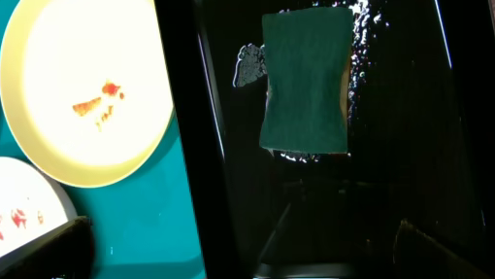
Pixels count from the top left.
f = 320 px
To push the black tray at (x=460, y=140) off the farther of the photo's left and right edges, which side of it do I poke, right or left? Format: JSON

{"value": "right"}

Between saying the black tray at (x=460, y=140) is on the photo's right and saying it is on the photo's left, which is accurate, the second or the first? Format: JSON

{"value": "the first"}

